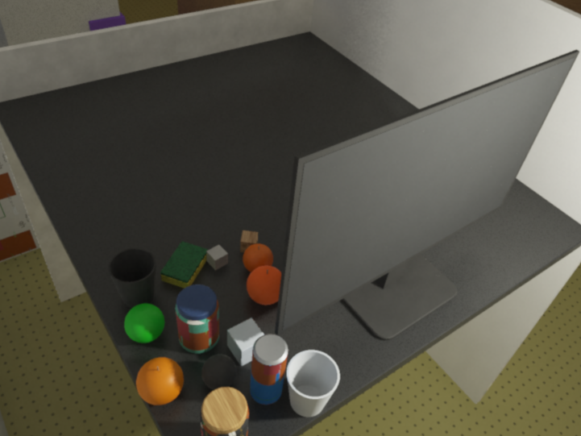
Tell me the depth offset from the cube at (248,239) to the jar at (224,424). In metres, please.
Looks like -0.366 m.
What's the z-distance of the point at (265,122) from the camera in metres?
Depth: 1.424 m.
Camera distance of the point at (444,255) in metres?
Roughly 1.124 m from the viewpoint.
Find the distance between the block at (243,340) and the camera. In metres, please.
Approximately 0.879 m.
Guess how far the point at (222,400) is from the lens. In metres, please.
0.723 m from the camera.
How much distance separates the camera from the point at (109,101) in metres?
Estimated at 1.428 m.
